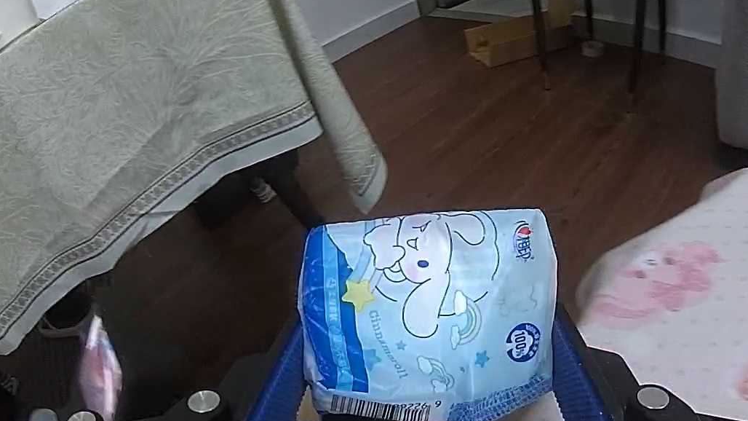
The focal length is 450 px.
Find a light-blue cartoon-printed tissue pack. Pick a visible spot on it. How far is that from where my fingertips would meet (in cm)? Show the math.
Where the fingertips would meet: pixel (431, 318), depth ~ 12.9 cm
Light-blue cartoon-printed tissue pack: pixel (426, 316), depth ~ 10.8 cm
Forward = object depth - fingertip depth = 10.8 - 12.9 = -2.1 cm
Right of the fingertips ~ -0.1 cm
Down from the fingertips ~ -0.6 cm
Distance = sqrt(forward**2 + right**2 + down**2) = sqrt((-2.1)**2 + (-0.1)**2 + (-0.6)**2) = 2.2 cm
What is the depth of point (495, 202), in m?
1.05
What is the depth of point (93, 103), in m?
0.37
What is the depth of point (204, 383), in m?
0.79
